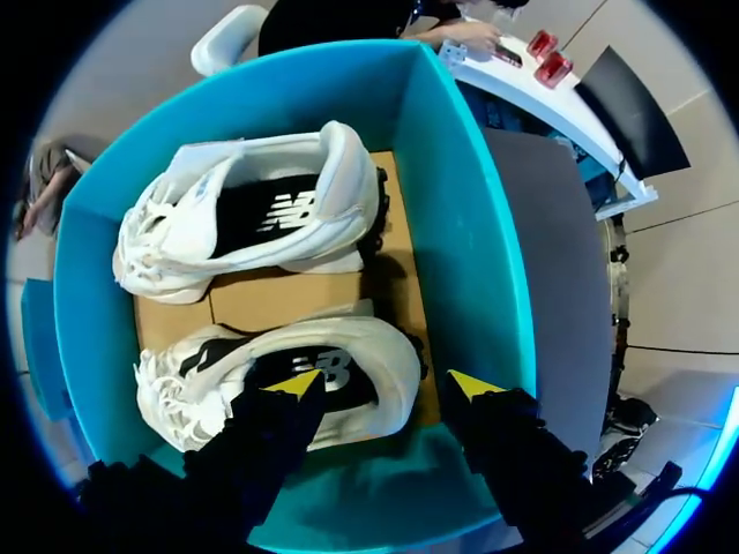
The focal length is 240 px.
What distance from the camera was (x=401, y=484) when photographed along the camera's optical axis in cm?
13.6

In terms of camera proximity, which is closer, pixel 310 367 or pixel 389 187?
pixel 310 367

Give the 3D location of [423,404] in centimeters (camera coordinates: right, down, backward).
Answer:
(3.6, 11.7, -21.3)

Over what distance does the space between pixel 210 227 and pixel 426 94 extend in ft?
0.477

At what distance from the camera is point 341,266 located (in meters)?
0.198

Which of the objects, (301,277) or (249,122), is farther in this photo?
(301,277)

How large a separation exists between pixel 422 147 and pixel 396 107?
0.052m

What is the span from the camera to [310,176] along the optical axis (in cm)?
16.8

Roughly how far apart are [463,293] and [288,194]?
0.146 metres

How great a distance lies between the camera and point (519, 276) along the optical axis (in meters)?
0.089

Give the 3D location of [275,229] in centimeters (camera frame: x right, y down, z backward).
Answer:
(-8.4, -4.2, -16.8)

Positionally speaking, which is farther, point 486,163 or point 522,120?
point 522,120

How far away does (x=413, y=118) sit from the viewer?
0.145 metres

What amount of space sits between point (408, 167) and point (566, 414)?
1.229ft

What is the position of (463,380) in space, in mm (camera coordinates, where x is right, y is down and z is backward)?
(33, 41, -93)

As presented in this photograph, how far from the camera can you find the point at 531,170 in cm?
25.9

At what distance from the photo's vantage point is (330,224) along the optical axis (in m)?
0.121

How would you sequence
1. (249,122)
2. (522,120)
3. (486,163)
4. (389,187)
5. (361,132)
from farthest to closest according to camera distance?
(522,120) > (389,187) > (361,132) > (249,122) > (486,163)

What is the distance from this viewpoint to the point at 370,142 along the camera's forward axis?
0.671ft

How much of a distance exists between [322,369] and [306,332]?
52 millimetres

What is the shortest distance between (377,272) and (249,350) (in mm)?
130

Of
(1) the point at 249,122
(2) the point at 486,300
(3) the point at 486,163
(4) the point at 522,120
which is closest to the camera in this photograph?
(3) the point at 486,163

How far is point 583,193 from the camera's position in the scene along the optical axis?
0.885ft
